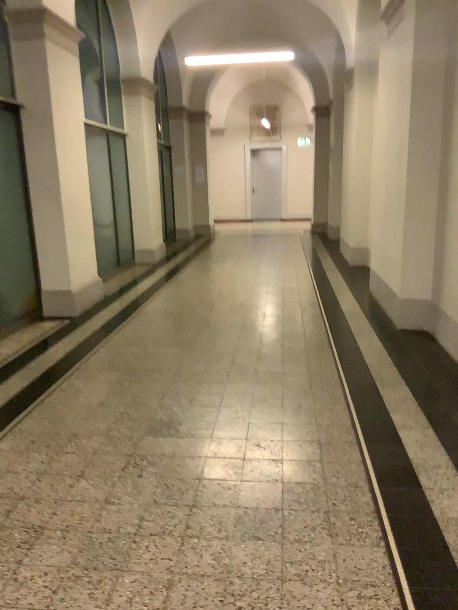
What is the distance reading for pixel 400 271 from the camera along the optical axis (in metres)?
4.76

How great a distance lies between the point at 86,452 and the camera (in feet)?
8.92

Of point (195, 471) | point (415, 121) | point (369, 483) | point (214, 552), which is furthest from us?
point (415, 121)

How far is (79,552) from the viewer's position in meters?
1.99

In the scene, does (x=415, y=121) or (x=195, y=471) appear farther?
(x=415, y=121)

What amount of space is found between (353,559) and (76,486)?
1.31 meters

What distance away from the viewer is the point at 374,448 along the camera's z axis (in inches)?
105

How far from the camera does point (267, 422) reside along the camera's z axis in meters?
3.01

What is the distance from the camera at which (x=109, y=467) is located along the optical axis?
2.58 m

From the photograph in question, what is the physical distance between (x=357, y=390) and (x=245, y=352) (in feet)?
3.57

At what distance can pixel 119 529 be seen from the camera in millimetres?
2123

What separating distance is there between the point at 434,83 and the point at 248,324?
8.73 feet

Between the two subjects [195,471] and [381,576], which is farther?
[195,471]

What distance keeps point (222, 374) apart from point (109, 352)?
110 centimetres

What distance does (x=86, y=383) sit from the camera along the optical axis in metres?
3.64

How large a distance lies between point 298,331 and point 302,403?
150cm

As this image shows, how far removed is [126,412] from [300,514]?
140cm

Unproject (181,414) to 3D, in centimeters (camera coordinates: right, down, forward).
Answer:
(-29, 72, 313)

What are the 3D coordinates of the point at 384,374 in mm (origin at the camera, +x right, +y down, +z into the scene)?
(1131, 550, 3660)

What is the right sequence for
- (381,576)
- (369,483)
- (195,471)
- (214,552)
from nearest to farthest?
(381,576) < (214,552) < (369,483) < (195,471)

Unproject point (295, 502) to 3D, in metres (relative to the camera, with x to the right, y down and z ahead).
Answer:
(0.30, 0.91, 2.25)

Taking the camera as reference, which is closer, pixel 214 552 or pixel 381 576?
pixel 381 576

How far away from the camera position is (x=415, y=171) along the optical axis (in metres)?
4.50
